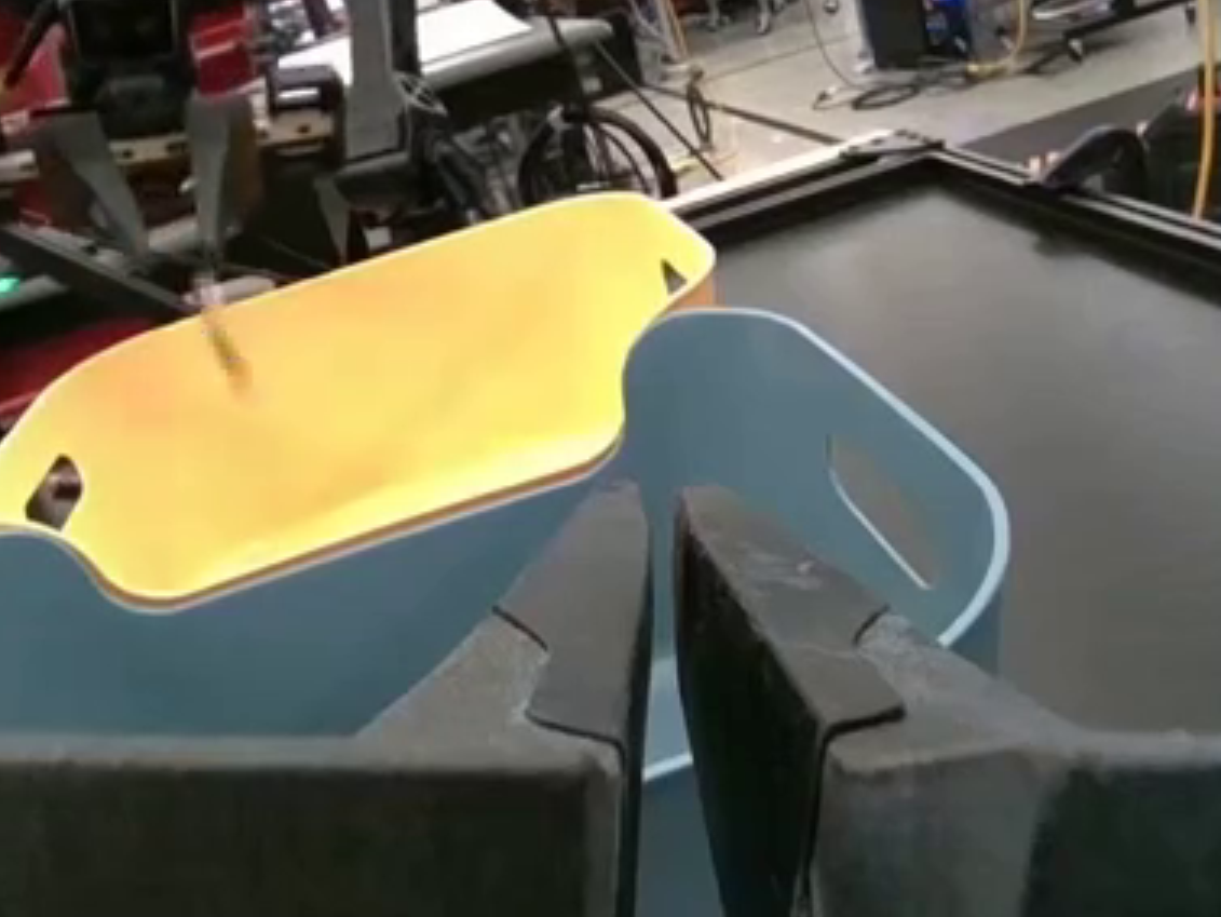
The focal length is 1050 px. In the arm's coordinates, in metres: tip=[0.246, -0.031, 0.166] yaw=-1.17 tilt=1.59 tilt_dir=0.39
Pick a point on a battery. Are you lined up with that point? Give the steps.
Battery: pixel (228, 345)
Going straight down, the gripper lands: below the picture
Gap right in the picture ≈ -0.195 m
Gap up in the picture ≈ 0.392 m
Picture right, in the arm's axes = (cos(yaw), sin(yaw)) = (cos(-1.17), sin(-1.17)) = (0.390, -0.921)
Picture up, in the arm's axes = (-sin(yaw), cos(yaw)) = (0.921, 0.390)
Move = gap right × picture right + gap up × picture up = -0.195 × (0.390, -0.921) + 0.392 × (0.921, 0.390) = (0.285, 0.332) m
Target = tip + move = (0.246, -0.031) + (0.285, 0.332) = (0.531, 0.301) m
Length of the move = √(0.285² + 0.332²) = 0.438 m
Lined up (within 0.02 m)? 0.438 ≥ 0.02, so no
